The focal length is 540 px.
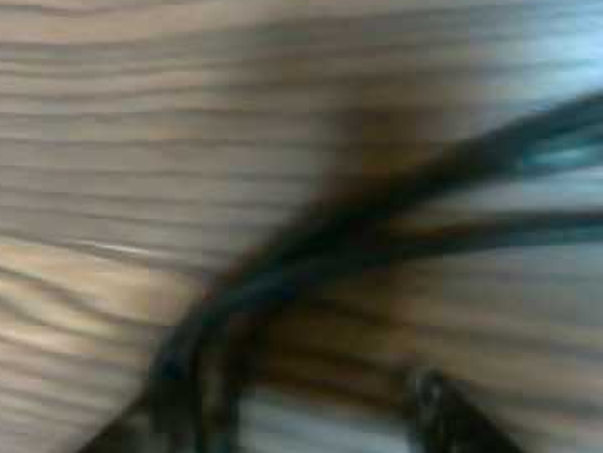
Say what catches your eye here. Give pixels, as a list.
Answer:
- strands [578, 124]

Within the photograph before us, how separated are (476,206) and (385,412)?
42 mm

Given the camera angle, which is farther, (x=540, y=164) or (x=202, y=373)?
(x=202, y=373)

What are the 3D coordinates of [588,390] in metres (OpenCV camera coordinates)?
(0.049, 0.028, 0.092)

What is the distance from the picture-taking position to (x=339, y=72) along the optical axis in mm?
95

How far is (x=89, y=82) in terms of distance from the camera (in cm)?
10.8

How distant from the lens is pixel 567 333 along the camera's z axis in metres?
0.092

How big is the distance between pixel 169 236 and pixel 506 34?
7.2 cm

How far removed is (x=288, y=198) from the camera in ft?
0.330

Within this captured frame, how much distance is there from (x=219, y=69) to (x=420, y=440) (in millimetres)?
76

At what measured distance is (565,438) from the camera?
9.4cm

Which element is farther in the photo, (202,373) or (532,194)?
(202,373)

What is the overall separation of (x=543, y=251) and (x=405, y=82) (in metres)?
0.037

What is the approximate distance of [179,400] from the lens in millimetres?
96

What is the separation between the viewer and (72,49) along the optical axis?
10.8 centimetres

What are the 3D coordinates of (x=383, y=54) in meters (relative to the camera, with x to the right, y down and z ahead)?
(0.014, -0.030, 0.092)

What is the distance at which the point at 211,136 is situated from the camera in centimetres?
10.3
